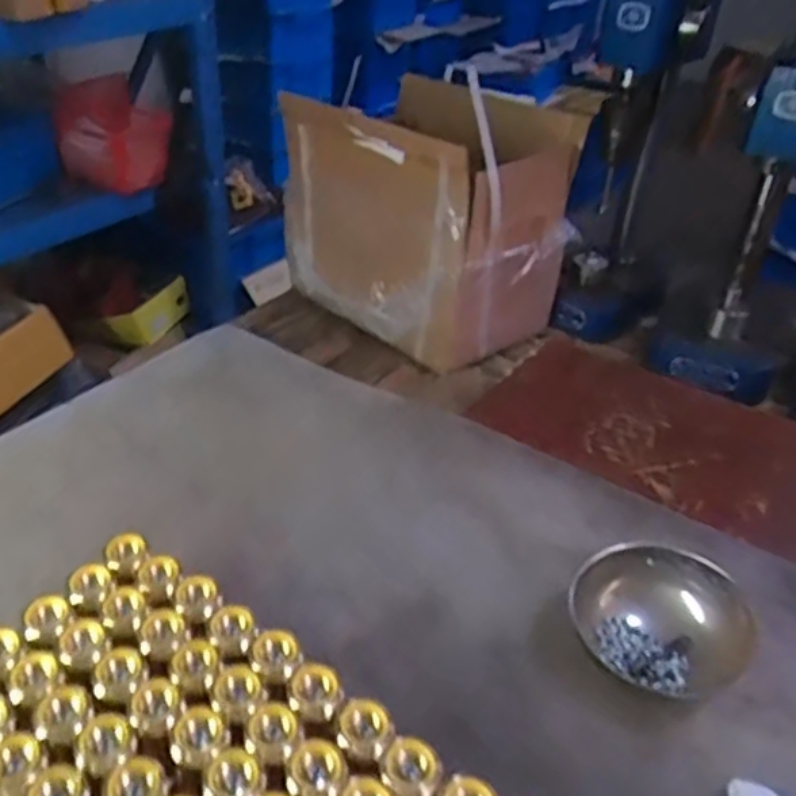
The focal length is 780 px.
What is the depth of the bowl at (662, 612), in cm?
51.6
